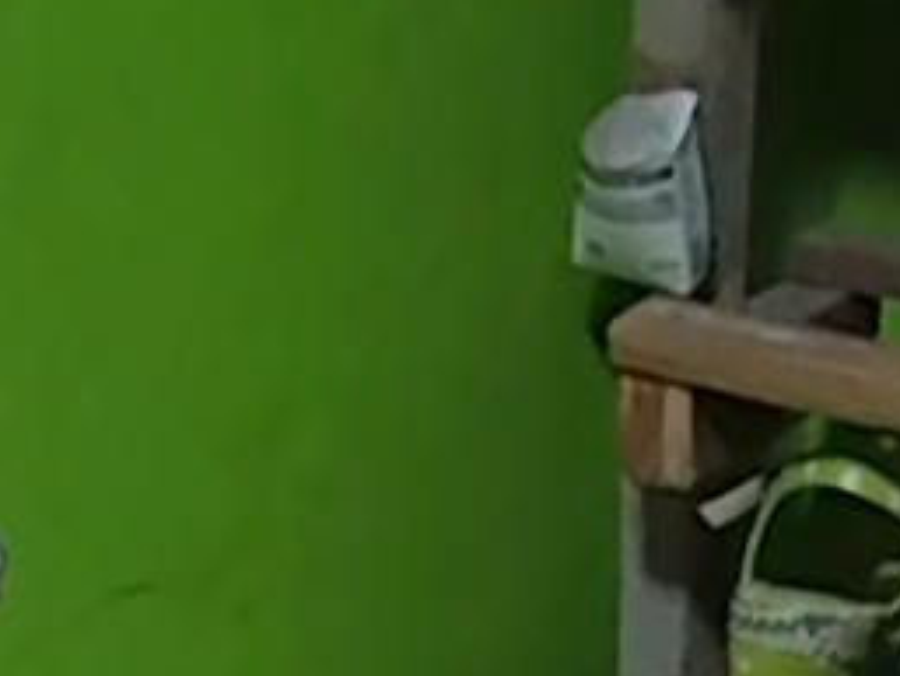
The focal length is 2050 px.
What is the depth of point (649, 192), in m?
0.873
